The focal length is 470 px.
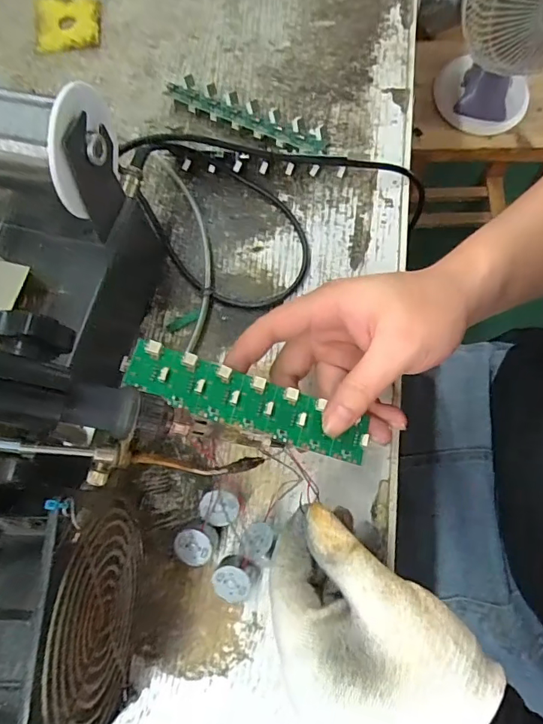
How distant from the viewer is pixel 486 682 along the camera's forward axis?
0.634 feet

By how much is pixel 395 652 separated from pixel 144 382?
0.570ft

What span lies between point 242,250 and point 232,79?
6.34 inches

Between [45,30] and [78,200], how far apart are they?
0.925 feet

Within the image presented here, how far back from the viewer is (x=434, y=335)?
252 millimetres

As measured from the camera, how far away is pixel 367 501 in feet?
0.989

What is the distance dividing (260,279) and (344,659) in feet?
0.815

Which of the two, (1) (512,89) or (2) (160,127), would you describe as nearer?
(2) (160,127)

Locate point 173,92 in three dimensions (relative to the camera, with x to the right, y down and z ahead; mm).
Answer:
(-79, -220, 395)

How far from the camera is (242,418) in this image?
258mm

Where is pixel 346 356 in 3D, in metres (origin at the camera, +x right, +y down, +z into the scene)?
(0.046, -0.004, 0.290)

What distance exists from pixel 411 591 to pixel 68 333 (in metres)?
0.194

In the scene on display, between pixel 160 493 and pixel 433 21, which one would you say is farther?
pixel 433 21

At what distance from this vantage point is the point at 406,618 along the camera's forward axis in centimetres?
20.3

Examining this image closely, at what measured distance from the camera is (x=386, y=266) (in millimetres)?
351

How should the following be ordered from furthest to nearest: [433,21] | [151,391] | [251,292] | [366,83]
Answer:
[433,21] → [366,83] → [251,292] → [151,391]

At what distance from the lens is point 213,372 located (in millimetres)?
261

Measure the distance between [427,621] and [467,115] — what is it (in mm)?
773

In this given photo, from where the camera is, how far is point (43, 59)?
0.422 metres

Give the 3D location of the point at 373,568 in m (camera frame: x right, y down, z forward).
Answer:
(0.049, 0.099, 0.222)

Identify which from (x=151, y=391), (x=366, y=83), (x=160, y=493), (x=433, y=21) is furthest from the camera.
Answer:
(x=433, y=21)

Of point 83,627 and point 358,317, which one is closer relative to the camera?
point 83,627

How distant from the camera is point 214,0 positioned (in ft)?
1.423
